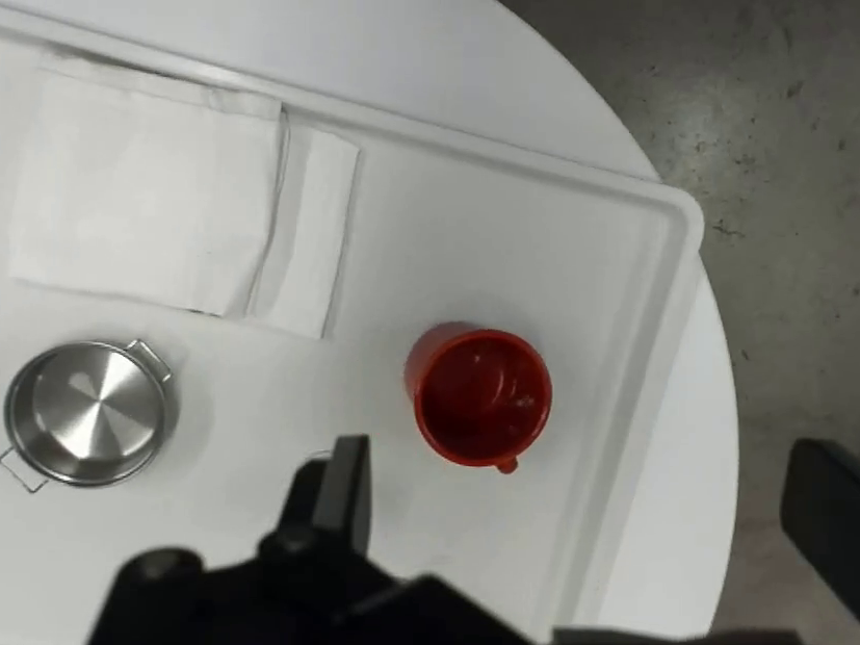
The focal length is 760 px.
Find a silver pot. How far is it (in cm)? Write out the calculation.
Location: (89, 396)
Endpoints: (82, 341), (85, 486)
Size in the image = √((85 - 82)² + (486 - 341)²) = 145 px
Physical size ≈ 9.9 cm
Distance from the camera = focal length · physical size / size in the image = 760 · 9.9 / 145 = 51.9 cm
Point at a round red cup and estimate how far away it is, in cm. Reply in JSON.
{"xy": [477, 378], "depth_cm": 56.2}
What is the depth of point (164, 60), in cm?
47.4
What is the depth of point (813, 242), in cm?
145.0
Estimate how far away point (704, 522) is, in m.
0.64
